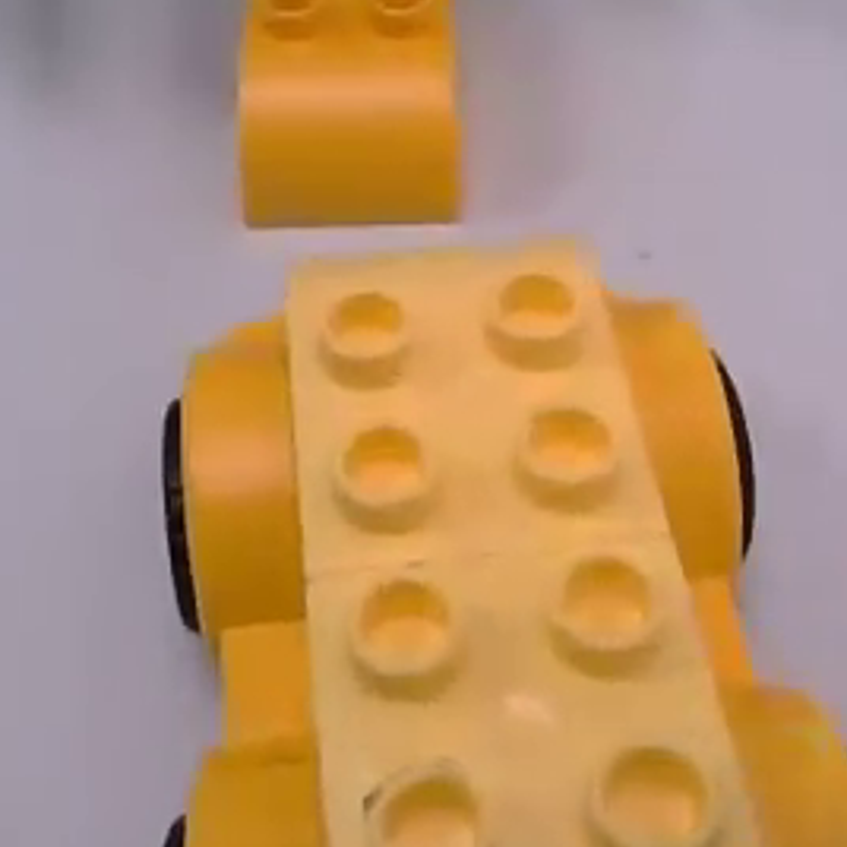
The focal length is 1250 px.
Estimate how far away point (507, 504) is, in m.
0.109
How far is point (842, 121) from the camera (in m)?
0.198
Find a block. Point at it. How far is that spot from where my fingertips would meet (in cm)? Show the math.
Where the fingertips would meet: pixel (385, 842), depth ≈ 9.5 cm
Block: pixel (349, 48), depth ≈ 18.0 cm
Forward = object depth - fingertip depth = 18.0 - 9.5 = 8.5 cm
Right of the fingertips ≈ -0.5 cm
Down from the fingertips ≈ -8.4 cm
Straight-line distance = √(forward² + right² + down²) = √(8.5² + (-0.5)² + (-8.4)²) = 12.0 cm
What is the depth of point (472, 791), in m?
0.090
